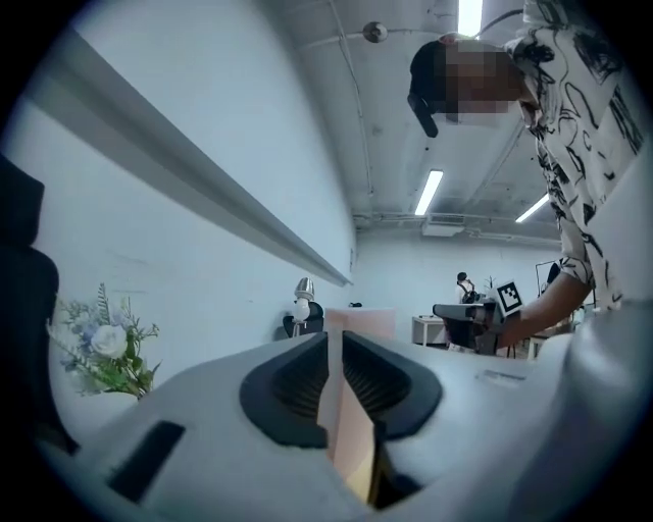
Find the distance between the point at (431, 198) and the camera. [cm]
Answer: Somewhere near 222.9 cm.
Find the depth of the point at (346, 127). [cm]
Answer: Depth: 160.9 cm.
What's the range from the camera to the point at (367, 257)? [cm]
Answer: I'd say 401.4 cm.
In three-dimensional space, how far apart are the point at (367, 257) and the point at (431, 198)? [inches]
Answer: Around 84.8 in, point to point.
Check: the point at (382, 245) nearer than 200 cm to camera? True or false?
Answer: false
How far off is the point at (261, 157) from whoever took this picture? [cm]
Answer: Close to 68.8 cm.
